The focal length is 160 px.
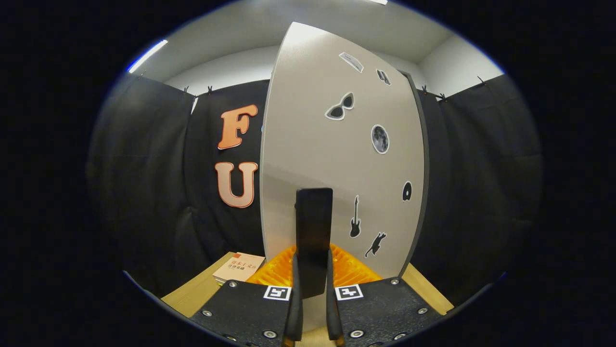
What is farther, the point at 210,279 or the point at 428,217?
the point at 428,217

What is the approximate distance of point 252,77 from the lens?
0.837m

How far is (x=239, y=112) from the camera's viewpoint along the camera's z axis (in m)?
0.804

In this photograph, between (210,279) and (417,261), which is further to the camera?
(417,261)

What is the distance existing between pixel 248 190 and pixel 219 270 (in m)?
0.483

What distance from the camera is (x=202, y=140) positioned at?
0.806 metres

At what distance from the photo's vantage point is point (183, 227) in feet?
2.285

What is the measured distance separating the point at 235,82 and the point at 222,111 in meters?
0.313

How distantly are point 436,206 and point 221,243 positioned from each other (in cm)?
138.3

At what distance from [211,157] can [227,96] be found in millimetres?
502

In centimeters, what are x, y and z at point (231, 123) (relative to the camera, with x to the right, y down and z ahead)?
(-48.9, -38.7, 80.2)

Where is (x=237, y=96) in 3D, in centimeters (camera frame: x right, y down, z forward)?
(-49.7, -63.5, 81.7)

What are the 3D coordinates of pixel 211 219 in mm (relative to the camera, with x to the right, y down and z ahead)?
(-612, 273, 792)

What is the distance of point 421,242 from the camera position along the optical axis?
787 mm

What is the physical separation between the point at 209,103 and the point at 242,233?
103.9cm

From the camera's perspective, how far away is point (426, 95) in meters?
0.744

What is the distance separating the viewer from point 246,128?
0.789m

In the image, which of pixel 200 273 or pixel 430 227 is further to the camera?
pixel 430 227

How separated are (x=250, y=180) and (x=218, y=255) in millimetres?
641

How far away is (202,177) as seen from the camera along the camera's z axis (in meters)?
0.797

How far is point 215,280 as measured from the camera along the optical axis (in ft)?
1.497
